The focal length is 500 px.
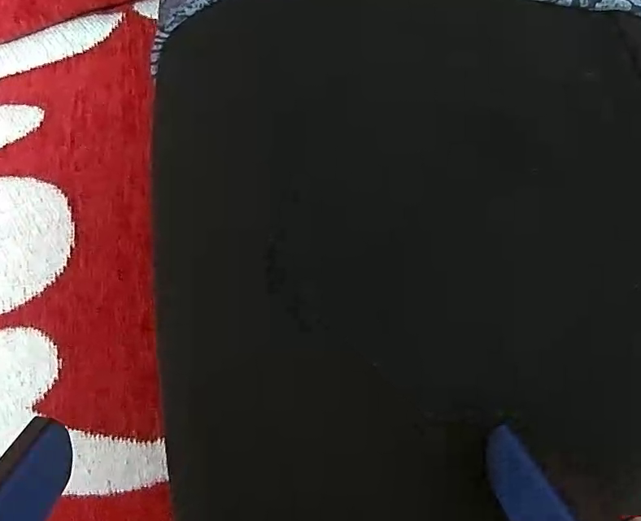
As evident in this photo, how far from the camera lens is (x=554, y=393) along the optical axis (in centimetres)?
10.7

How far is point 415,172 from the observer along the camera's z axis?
0.116 m

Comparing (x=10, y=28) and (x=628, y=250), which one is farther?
(x=10, y=28)

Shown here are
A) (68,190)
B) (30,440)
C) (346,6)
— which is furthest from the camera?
(68,190)

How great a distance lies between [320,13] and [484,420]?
112 millimetres

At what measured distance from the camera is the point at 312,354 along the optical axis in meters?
0.102

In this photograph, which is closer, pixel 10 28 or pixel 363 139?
pixel 363 139

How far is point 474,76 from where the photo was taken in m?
0.127

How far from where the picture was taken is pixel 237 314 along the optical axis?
103 mm

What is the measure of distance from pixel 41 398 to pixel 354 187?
0.135m

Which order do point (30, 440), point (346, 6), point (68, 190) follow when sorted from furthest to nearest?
point (68, 190)
point (346, 6)
point (30, 440)

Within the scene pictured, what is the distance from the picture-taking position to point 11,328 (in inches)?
6.39

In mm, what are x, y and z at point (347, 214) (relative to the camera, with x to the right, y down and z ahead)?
(6, -10, 111)

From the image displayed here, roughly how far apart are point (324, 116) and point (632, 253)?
9.3cm

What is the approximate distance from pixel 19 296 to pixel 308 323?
129mm

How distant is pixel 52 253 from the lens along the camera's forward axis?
172 millimetres

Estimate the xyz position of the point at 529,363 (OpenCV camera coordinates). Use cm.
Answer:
(4.9, 2.4, 10.8)

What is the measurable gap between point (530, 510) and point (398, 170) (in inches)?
3.15

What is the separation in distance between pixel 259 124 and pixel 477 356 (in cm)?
7.3

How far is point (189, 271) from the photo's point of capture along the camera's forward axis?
0.106 m

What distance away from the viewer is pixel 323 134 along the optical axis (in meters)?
0.116

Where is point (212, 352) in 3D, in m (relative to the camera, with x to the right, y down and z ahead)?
(-0.022, 0.019, 0.100)
